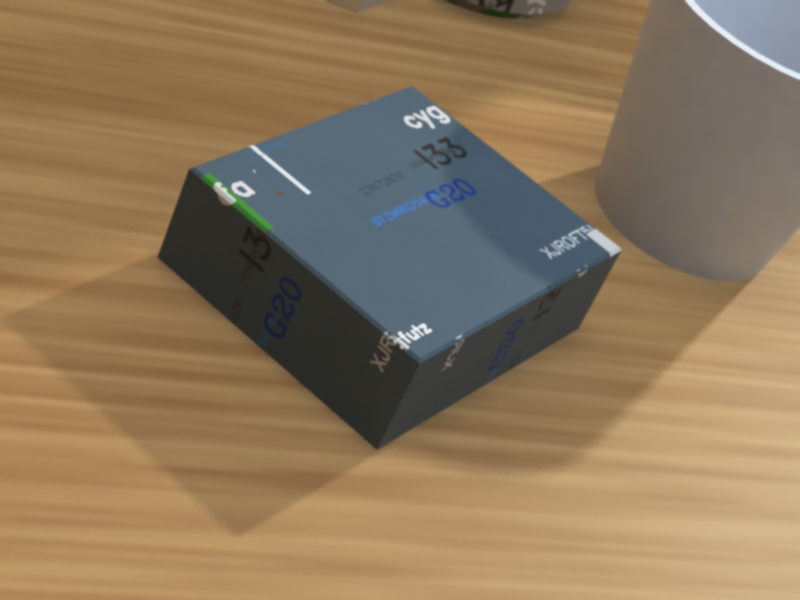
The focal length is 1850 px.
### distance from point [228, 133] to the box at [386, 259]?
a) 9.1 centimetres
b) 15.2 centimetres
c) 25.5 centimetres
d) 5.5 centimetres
a)

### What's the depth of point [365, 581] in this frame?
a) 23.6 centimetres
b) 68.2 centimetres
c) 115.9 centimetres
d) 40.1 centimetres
d)

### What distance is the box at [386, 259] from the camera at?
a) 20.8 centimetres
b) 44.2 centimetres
b)

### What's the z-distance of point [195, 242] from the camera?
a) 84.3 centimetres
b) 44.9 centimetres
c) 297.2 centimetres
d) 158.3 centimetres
b)

